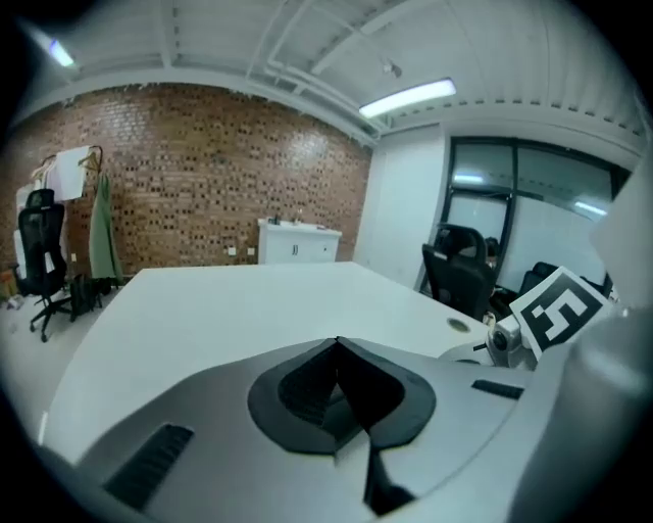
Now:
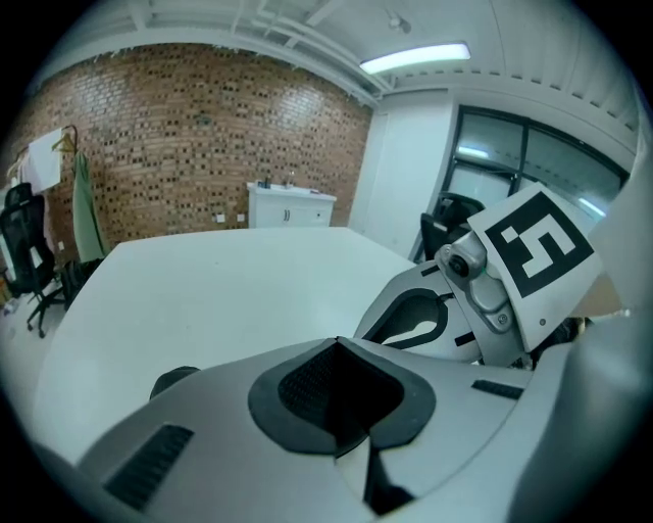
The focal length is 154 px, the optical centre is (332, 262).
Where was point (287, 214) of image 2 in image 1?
[295, 248]
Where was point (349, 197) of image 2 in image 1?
[353, 232]
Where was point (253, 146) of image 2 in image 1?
[265, 186]
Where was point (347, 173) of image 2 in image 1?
[351, 209]
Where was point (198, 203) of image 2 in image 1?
[211, 236]
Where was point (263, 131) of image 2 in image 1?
[274, 172]
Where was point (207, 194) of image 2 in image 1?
[220, 228]
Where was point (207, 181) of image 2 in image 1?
[221, 216]
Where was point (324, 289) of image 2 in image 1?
[335, 319]
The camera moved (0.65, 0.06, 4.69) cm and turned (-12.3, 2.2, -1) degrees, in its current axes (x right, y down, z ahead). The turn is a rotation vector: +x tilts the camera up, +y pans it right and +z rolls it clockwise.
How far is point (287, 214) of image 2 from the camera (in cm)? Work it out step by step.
Same point in image 1: (295, 248)
Lens distortion: small
Corrected for the turn = (295, 248) rotated by (12.3, -2.2, 1) degrees = (287, 212)
Parallax in y = 212 − 214 = -2 px, too small to triangulate
Estimated depth ≈ 156.9 cm
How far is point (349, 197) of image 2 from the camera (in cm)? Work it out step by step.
Same point in image 1: (353, 232)
Lens distortion: small
Corrected for the turn = (353, 232) rotated by (12.3, -2.2, 1) degrees = (349, 196)
Parallax in y = 196 − 197 = -1 px, too small to triangulate
Estimated depth ≈ 251.8 cm
